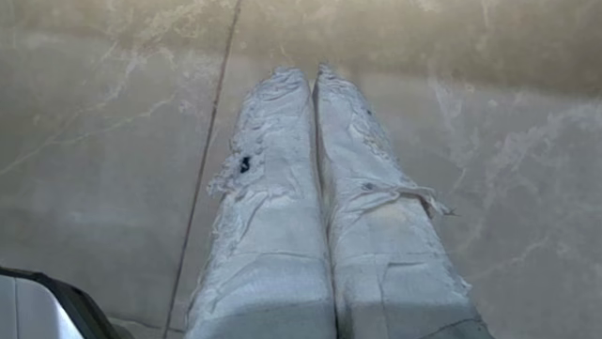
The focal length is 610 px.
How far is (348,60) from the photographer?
709 millimetres

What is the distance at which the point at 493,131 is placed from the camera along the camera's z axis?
0.684 metres

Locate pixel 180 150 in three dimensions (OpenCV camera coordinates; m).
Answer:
(-0.137, -0.022, 0.682)

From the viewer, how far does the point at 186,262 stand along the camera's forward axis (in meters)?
0.649

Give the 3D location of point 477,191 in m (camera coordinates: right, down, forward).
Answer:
(0.187, 0.022, 0.666)

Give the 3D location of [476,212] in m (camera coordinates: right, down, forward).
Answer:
(0.184, 0.045, 0.660)

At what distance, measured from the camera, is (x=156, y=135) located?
0.687 metres

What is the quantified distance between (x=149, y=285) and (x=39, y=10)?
14.89 inches

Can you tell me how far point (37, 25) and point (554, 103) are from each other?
624 mm

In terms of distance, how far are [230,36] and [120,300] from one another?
0.326 metres

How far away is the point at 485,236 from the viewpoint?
0.653 metres

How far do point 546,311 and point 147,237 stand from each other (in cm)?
41.6

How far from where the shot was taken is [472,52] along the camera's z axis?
71.0 centimetres

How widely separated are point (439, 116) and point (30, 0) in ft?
1.732

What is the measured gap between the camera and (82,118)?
0.694 metres

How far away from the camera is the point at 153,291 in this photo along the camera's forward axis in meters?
0.642

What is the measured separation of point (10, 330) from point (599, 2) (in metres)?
0.709

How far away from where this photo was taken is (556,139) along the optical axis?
68.2 cm
